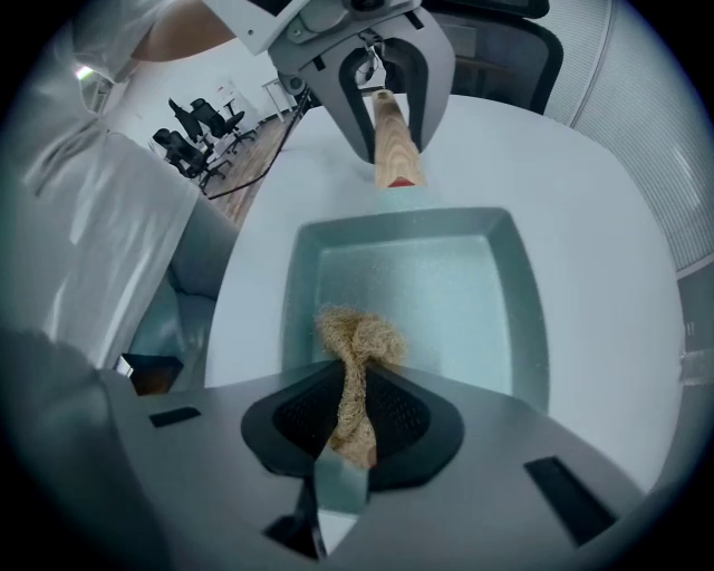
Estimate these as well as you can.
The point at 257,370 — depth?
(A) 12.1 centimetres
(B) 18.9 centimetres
A
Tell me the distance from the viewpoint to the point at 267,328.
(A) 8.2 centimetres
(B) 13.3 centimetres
B
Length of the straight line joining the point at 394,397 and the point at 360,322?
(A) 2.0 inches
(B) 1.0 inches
A
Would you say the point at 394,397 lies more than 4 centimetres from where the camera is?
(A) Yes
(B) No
A
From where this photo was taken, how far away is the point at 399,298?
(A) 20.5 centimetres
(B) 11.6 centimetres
B
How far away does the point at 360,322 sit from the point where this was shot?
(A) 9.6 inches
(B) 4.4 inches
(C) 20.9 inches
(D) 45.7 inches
B
